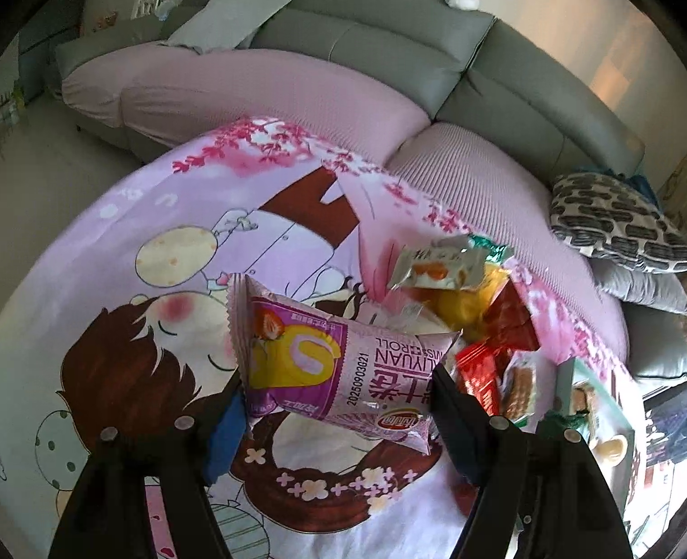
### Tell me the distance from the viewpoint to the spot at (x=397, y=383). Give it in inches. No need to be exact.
4 inches

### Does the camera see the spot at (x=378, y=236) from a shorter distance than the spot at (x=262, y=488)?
No

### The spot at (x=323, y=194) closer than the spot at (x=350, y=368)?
No

